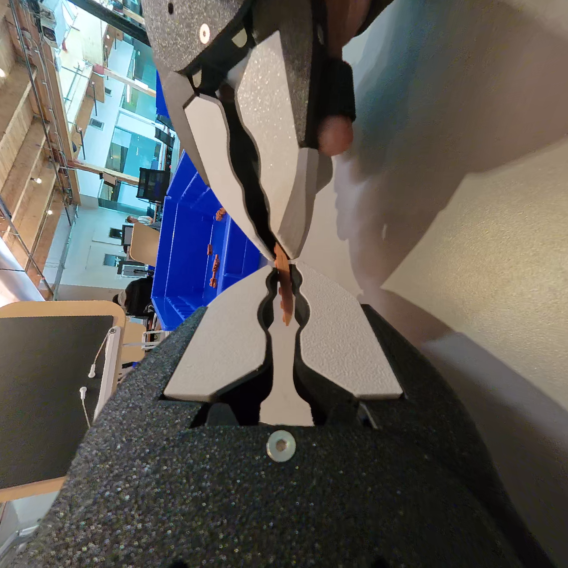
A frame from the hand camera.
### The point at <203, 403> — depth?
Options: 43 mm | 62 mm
62 mm

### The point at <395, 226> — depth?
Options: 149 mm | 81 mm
149 mm

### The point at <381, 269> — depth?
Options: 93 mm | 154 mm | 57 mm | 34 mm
154 mm

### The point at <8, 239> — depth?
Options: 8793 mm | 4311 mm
4311 mm

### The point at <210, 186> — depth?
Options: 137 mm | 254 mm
137 mm

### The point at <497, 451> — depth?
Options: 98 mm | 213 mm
98 mm

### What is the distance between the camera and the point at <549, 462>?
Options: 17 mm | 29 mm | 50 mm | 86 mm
86 mm

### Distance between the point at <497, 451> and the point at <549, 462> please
15 mm.

